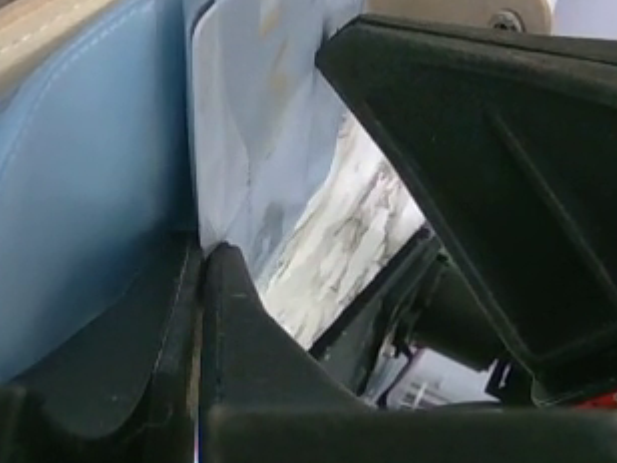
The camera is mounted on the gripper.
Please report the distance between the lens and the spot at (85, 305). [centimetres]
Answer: About 11 centimetres from the camera.
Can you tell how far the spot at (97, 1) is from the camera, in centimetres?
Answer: I'd estimate 10 centimetres.
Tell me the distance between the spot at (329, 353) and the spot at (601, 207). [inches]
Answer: ~10 inches
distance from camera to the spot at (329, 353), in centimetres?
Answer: About 39 centimetres from the camera.
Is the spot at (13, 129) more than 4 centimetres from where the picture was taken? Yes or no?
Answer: yes
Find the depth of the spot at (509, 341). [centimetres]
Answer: It's about 17 centimetres away.
